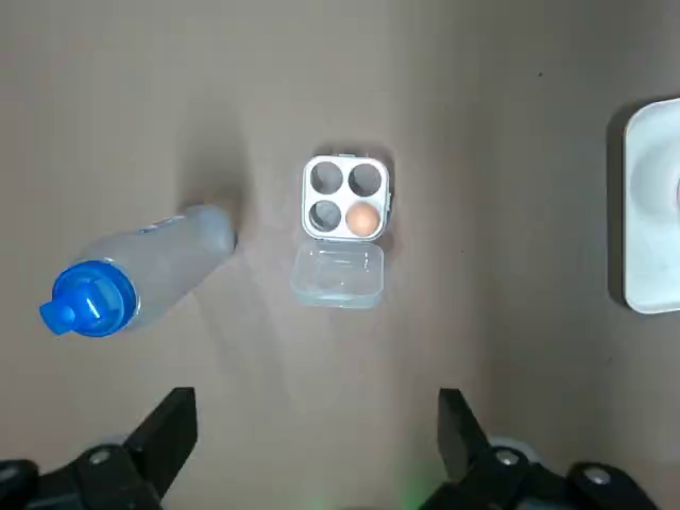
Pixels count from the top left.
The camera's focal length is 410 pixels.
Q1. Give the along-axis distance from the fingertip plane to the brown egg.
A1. ~35.1 centimeters.

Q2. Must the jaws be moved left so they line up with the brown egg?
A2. No.

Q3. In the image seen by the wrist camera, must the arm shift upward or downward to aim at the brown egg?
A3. Up.

